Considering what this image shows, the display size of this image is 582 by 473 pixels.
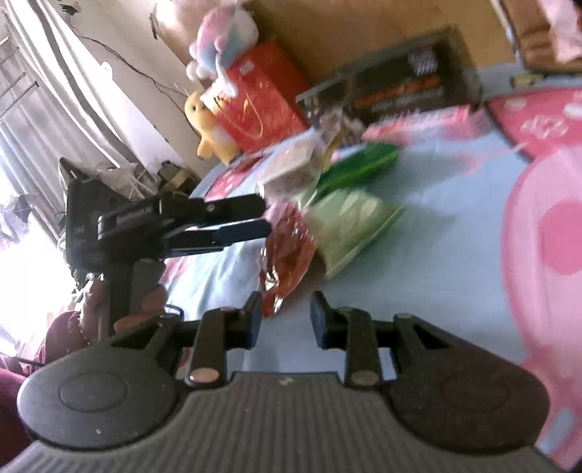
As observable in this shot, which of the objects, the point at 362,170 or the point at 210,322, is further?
the point at 362,170

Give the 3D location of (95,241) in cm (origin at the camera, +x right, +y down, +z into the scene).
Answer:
(-16.3, 0.7, 19.4)

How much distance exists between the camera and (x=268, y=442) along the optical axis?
37mm

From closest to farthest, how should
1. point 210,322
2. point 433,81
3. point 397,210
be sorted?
point 210,322, point 397,210, point 433,81

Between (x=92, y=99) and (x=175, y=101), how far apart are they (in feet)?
1.470

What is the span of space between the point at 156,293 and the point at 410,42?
0.394 m

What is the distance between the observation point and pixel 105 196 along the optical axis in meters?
0.224

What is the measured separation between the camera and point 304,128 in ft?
1.654

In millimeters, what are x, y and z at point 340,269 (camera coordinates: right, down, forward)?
(34, 22, 161)

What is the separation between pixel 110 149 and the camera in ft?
3.485

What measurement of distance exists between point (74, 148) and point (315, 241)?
222.4cm

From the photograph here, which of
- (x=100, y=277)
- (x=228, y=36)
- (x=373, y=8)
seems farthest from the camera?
(x=228, y=36)

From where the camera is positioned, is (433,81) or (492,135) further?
(433,81)

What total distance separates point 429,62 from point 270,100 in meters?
0.368

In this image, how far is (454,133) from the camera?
7.30 inches

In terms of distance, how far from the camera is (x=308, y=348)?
15.3cm

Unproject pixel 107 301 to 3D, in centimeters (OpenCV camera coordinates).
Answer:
(-16.3, 6.3, 20.7)

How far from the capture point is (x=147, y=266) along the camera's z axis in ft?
0.717

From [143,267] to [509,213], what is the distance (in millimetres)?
276

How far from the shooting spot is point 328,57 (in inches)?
17.75

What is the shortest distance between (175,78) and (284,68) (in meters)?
0.474

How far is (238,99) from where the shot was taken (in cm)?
51.2

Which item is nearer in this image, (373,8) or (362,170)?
(362,170)
